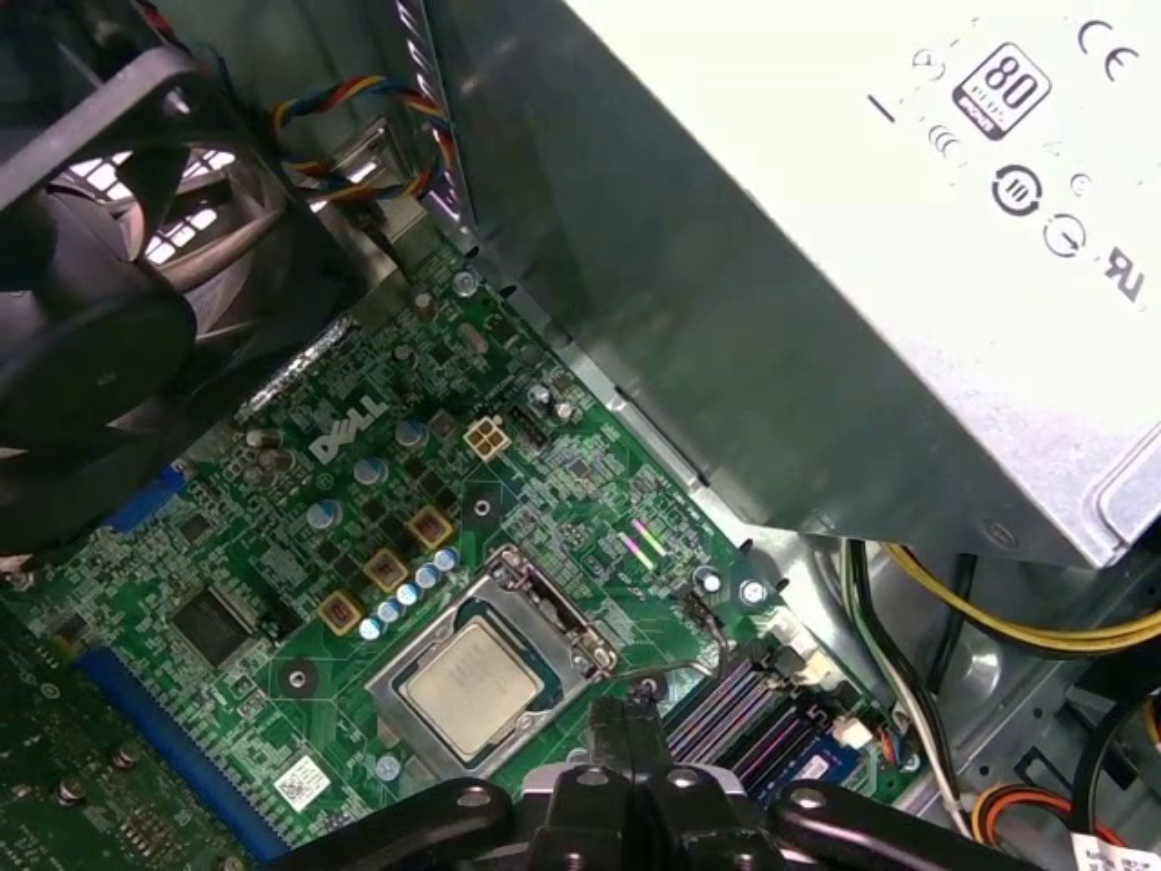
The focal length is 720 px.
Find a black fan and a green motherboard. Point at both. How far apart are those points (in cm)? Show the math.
Black fan: pixel (127, 352), depth ≈ 12.4 cm
Green motherboard: pixel (438, 445), depth ≈ 22.3 cm
Gap in the image plane ≈ 3.8 cm
Depth gap = 22.3 − 12.4 = 9.9 cm
Straight-line distance = √(gap in the image plane² + depth gap²) = √(3.8² + 9.9²) = 10.6 cm
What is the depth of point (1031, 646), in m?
0.181
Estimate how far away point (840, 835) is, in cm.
9.5
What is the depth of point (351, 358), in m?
0.224
